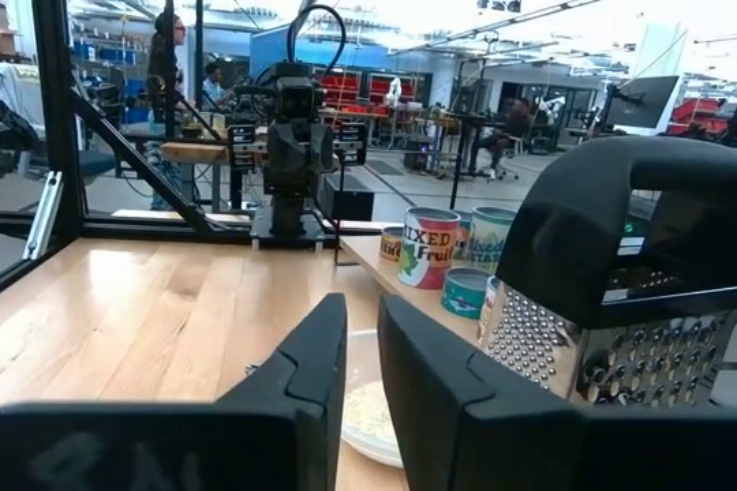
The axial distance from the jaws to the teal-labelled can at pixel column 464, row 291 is 32 centimetres.
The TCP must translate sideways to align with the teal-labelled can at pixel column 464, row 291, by 14 centimetres to the right.
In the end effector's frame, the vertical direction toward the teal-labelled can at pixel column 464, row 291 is down.
